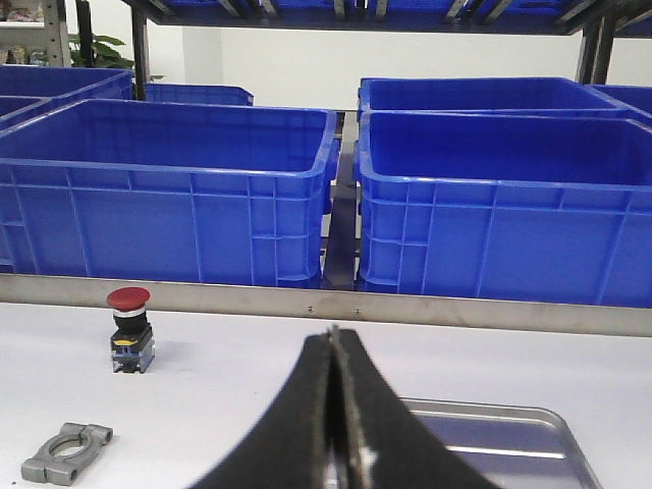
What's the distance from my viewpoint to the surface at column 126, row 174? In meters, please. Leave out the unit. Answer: 0.553
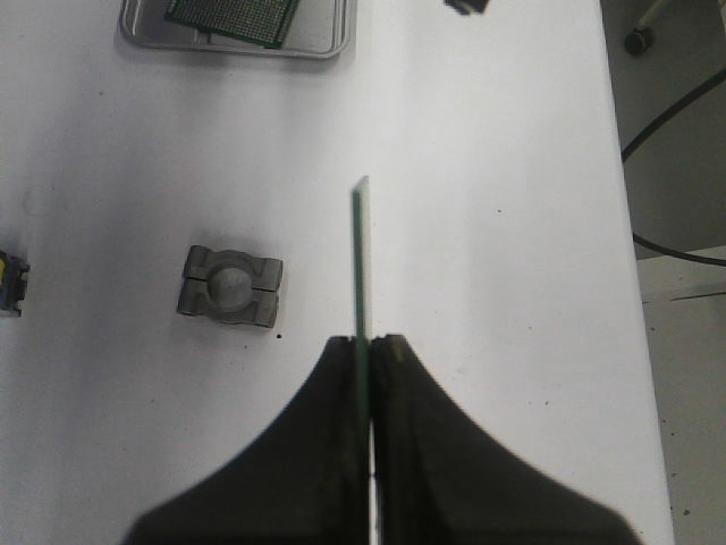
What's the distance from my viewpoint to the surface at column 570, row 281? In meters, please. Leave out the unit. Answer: 0.331
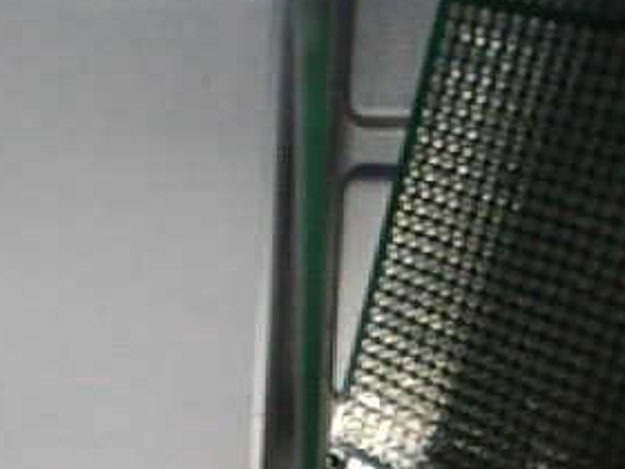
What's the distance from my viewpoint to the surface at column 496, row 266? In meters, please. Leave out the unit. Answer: 0.155
